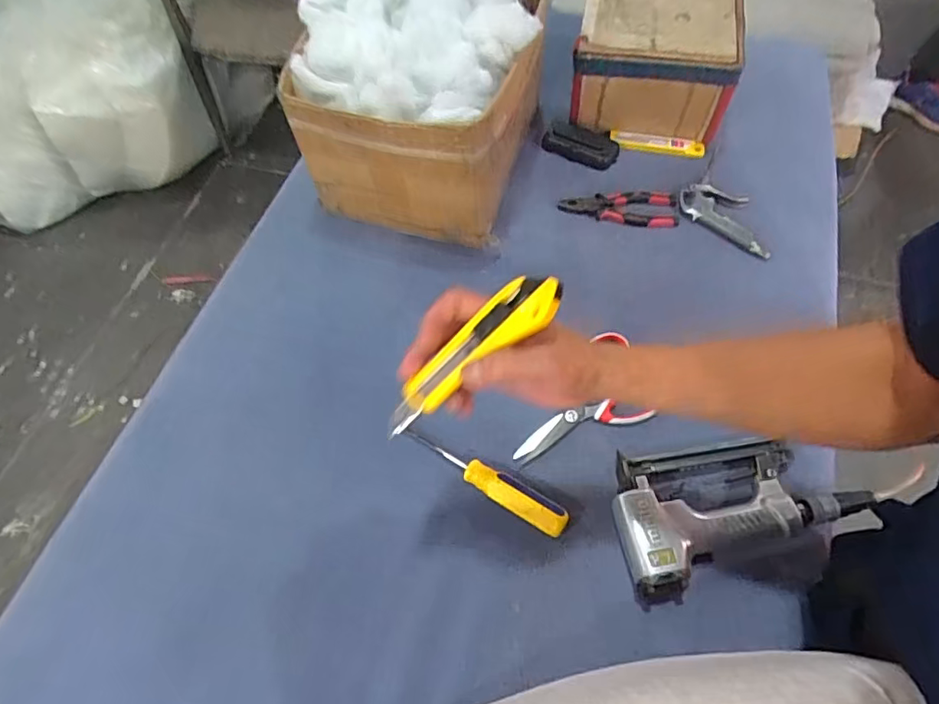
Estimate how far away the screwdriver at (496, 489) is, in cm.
57.9
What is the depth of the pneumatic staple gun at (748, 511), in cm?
54.7
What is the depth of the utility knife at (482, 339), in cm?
38.6
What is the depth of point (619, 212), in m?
0.727
